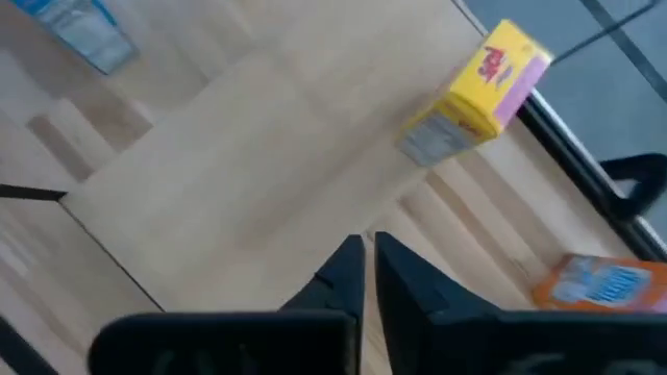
Q1. To move the orange box at 591,284 farther from the frame's centre, would a left or right pan of the camera help?
A1. left

Q2. To find the yellow box at 464,119 in a copy of this photo flipped top-to-bottom, should you look on the right or left?
A2. right

Q3. If a curtain were drawn across the photo starting from the left edge, would the yellow box at 464,119 be hidden before the centre is?
A3. no

